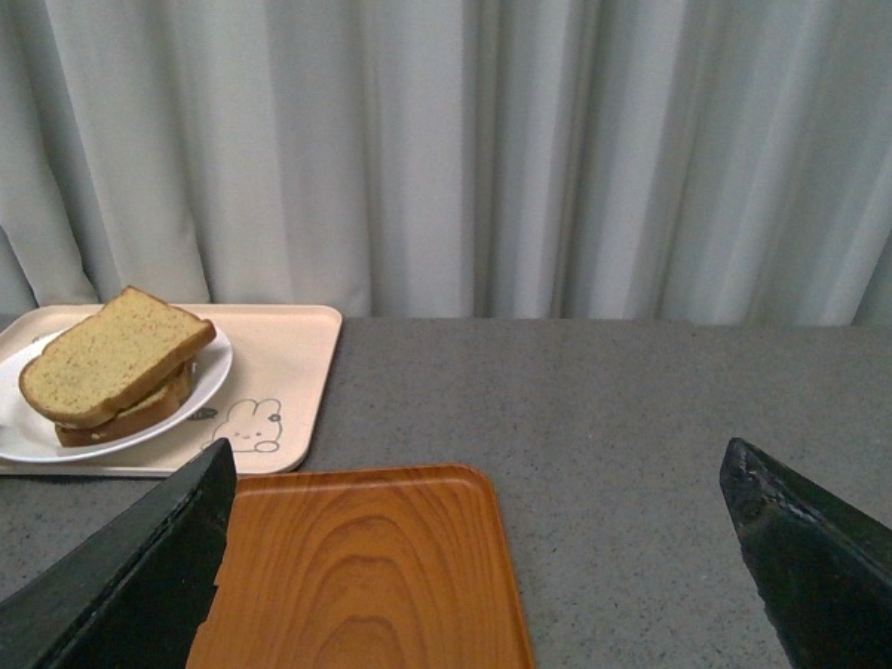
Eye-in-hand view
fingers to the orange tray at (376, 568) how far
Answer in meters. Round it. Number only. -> 0.34
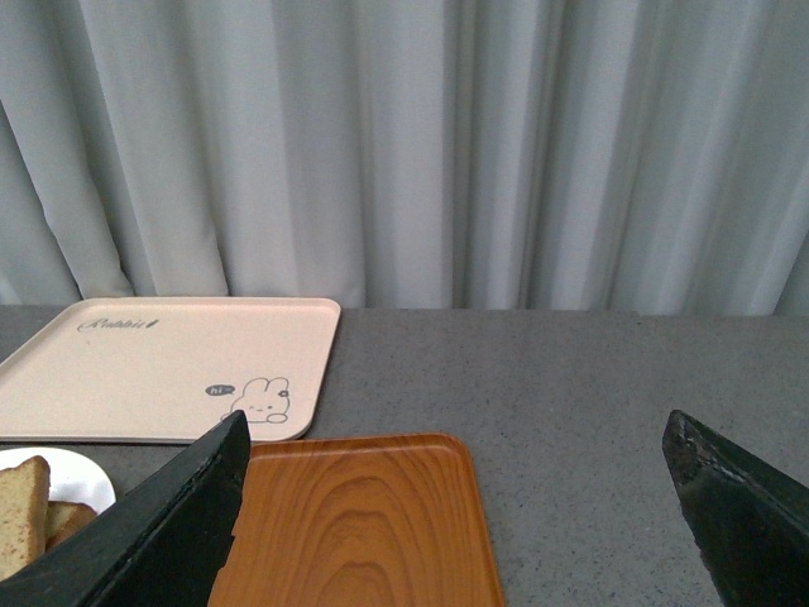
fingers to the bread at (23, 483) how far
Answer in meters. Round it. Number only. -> 0.40
